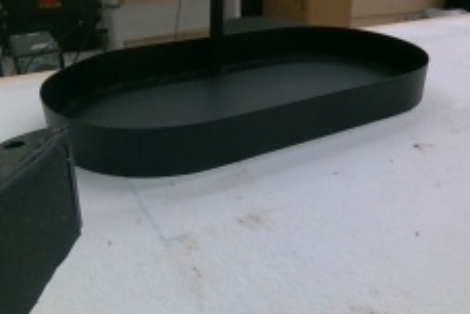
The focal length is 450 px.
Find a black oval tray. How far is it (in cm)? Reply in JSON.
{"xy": [244, 94], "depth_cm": 36.2}
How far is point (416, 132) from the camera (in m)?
0.30
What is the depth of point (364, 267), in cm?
18.9
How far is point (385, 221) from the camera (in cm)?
21.6
